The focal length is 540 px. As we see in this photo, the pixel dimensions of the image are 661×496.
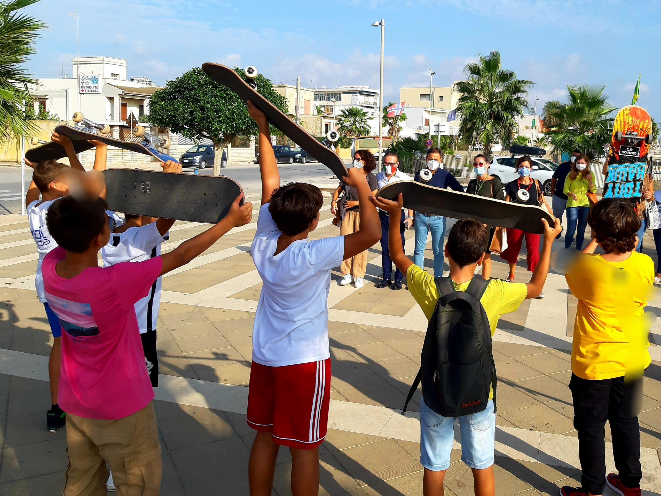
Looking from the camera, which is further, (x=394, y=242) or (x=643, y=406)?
(x=643, y=406)

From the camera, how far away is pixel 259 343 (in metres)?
2.38

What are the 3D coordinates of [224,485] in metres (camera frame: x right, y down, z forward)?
(-0.59, 1.31, 2.98)

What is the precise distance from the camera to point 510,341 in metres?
5.32

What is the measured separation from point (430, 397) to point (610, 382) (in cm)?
103

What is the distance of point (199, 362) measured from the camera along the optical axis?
15.4 feet

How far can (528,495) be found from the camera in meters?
2.91

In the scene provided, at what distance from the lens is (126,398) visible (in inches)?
86.0

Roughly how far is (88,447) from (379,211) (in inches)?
236

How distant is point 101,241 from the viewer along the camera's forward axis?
83.9 inches

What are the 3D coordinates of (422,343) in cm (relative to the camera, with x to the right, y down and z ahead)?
(90, 93, 523)

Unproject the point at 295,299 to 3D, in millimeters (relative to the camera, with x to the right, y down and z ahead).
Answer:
(-151, 223, 2309)

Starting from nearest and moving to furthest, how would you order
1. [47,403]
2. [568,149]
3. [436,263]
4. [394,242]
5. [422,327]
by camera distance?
[394,242] → [47,403] → [422,327] → [436,263] → [568,149]

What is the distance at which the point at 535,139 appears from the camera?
227 feet

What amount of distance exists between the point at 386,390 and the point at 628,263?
2.15 m

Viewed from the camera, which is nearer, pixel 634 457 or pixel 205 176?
pixel 205 176

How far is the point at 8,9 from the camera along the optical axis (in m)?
9.84

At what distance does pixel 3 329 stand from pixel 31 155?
9.62 feet

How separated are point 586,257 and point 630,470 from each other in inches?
45.3

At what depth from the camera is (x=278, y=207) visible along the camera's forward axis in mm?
2279

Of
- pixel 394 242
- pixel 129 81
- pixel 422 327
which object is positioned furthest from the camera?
pixel 129 81

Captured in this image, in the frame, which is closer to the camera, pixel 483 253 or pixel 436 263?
pixel 483 253

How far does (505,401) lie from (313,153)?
2.67 meters
